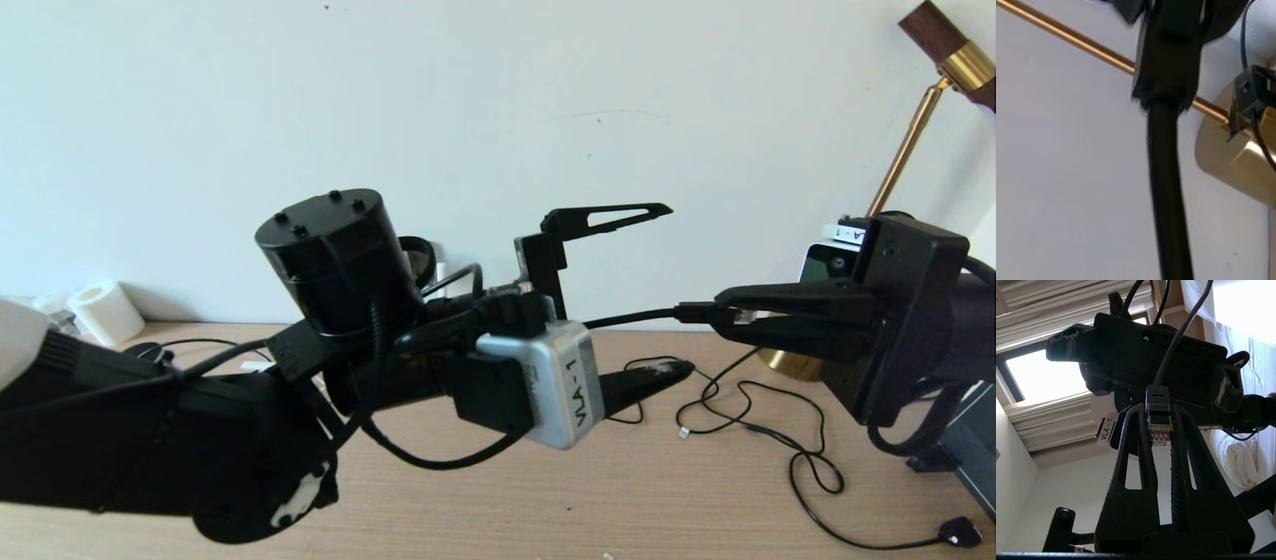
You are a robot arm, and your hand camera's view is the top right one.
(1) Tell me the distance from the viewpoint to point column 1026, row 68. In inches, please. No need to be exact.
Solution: 26
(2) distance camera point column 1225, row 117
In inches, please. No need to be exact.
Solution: 26
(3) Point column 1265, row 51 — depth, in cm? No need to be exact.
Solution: 87
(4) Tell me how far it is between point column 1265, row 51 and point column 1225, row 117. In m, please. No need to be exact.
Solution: 0.25
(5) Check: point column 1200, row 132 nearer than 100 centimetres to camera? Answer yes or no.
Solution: yes
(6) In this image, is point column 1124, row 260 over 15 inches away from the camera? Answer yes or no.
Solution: yes
